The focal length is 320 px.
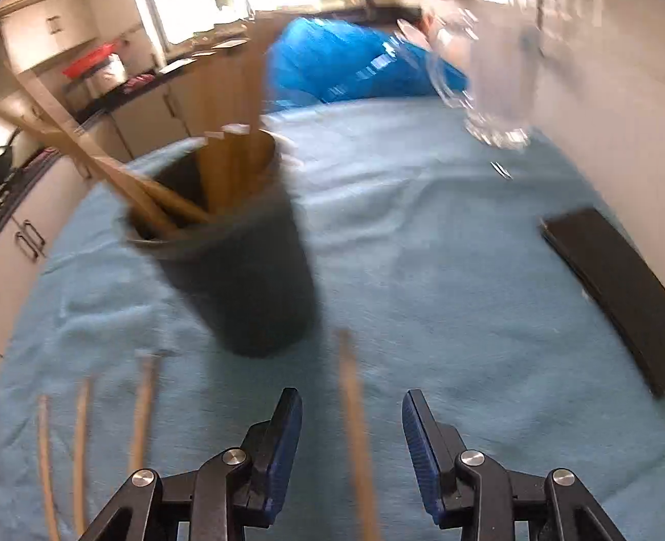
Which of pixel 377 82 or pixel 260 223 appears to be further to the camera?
pixel 377 82

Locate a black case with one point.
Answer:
(622, 294)

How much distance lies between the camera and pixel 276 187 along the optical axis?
4.63 inches

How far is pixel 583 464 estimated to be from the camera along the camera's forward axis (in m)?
0.101

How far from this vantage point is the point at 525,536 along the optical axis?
0.086m

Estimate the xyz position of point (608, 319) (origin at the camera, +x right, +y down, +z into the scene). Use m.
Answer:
(0.186, 0.025, 0.150)

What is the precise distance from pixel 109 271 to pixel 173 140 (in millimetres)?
1331

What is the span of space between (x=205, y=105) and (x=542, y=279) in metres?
0.230

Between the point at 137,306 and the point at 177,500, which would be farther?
the point at 137,306

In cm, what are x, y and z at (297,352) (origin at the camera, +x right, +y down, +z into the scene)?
(-2.1, 4.7, 17.6)

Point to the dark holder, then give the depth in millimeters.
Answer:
(238, 268), 126 millimeters

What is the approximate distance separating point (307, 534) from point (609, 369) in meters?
0.199

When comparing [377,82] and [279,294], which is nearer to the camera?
[279,294]

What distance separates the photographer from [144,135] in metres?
1.239

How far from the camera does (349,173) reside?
0.931 feet

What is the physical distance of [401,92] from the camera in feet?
1.478

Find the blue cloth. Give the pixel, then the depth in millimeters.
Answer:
[433,278], 194 millimeters

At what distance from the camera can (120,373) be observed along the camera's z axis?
0.600 feet

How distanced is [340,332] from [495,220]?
0.495 feet

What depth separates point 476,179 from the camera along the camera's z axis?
25.7 cm
